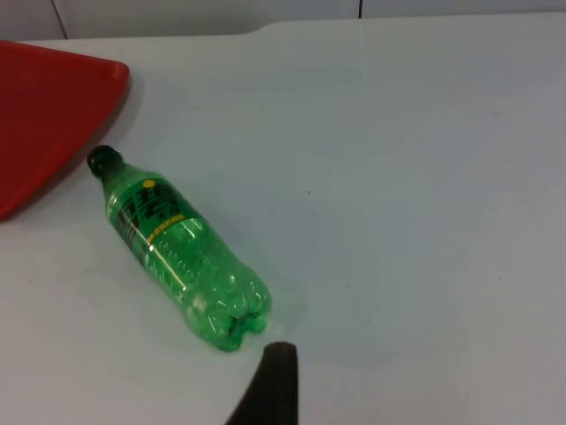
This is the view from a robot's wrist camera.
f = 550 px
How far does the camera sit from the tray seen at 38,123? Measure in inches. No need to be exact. About 24 in.
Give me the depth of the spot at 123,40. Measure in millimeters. I'd estimate 722 mm.
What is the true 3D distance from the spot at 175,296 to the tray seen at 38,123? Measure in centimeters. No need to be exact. Approximately 30 cm.
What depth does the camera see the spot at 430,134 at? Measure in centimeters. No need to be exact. 58 cm, roughly.
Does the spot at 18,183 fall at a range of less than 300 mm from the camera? no
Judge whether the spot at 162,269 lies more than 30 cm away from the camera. yes
